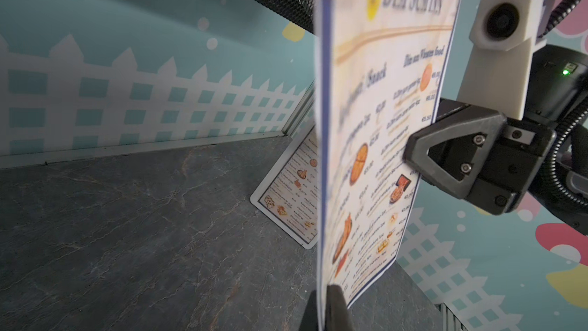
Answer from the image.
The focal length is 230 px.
Input: Which direction, left or right, would the white fence at (64, 67) travel in this view if relocated to the gripper's other side?
Output: Right.
Input: Of the left or right border of the picture, which does the menu at (387, 12) sit nearer to?
Output: Right.
Input: Stretching a string straight from the camera to each, which of the menu at (387, 12) or the white fence at (64, 67) needs more string?
Output: The white fence.
Input: To reach the white fence at (64, 67) from the image centre, should the gripper move towards or away from the image's right edge?
Output: Away from.
Input: Would turning the camera right swing it toward or away from the menu at (387, 12)?
Output: Toward.
